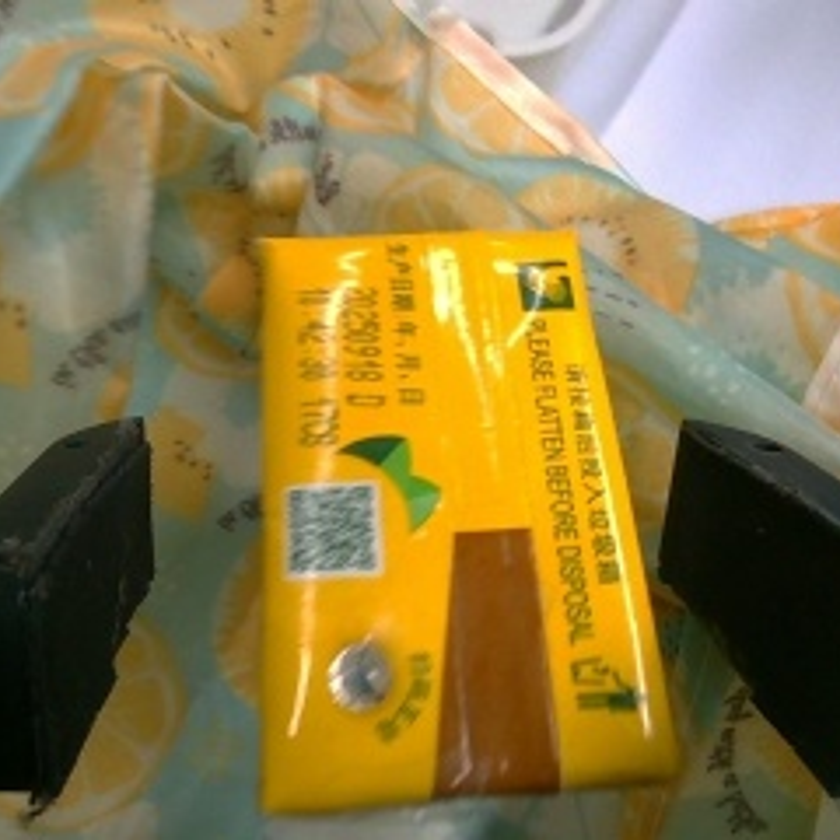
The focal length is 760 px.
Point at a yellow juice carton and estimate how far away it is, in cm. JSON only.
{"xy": [463, 666], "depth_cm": 7.4}
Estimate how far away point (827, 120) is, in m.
0.24
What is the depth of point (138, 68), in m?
0.13
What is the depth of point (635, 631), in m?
0.08
